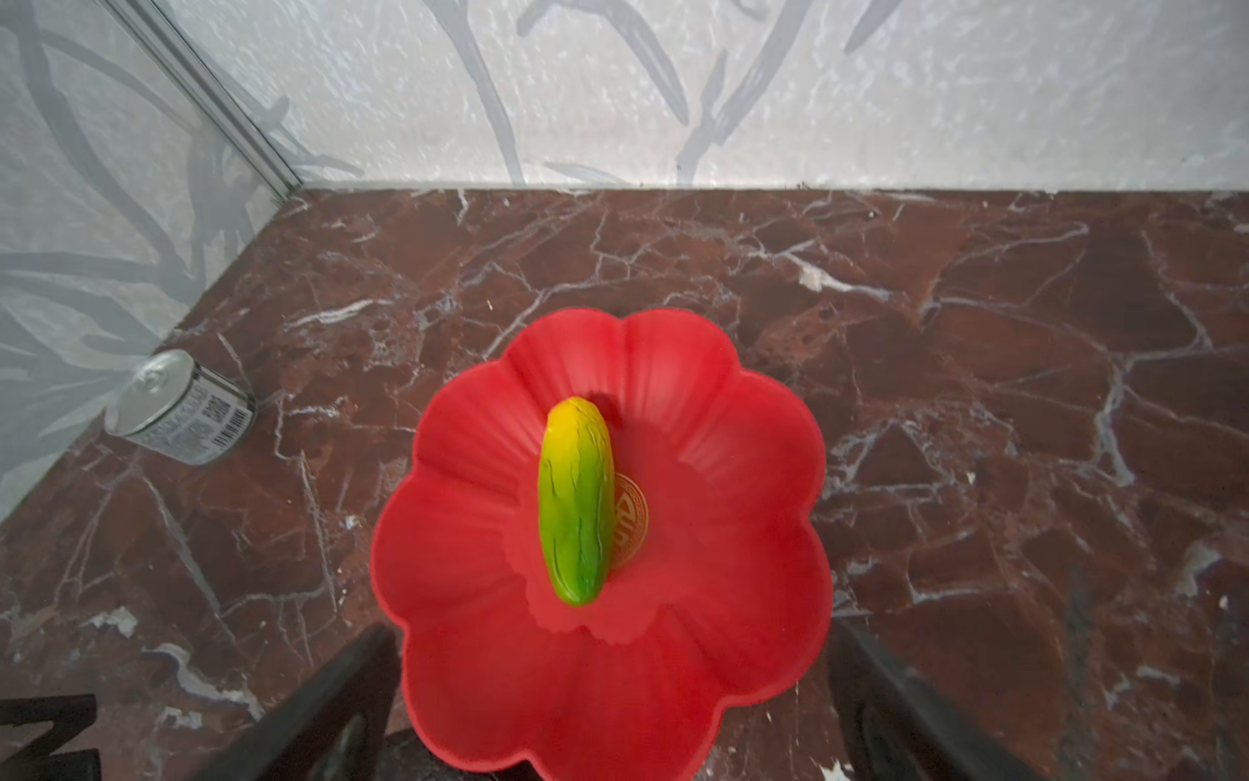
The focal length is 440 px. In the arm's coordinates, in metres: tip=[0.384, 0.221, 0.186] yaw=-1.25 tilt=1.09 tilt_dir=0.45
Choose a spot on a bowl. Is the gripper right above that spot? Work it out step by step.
Bowl: pixel (596, 690)
Spot straight below the gripper: (673, 684)
Error right in the image ~ -0.041 m
Error up in the image ~ -0.002 m
Image right, in the arm's axes = (cos(yaw), sin(yaw)) = (cos(-1.25), sin(-1.25)) = (0.315, -0.949)
Image up, in the arm's axes = (-sin(yaw), cos(yaw)) = (0.949, 0.315)
Move = error right * image right + error up * image up = -0.041 * (0.315, -0.949) + (-0.002) * (0.949, 0.315) = (-0.015, 0.038) m
New position = tip + move = (0.384, 0.221) + (-0.015, 0.038) = (0.369, 0.259) m
Length of the move = sqrt((-0.015)**2 + 0.038**2) = 0.041 m
Lined up (within 0.02 m)? 0.041 >= 0.02, so no
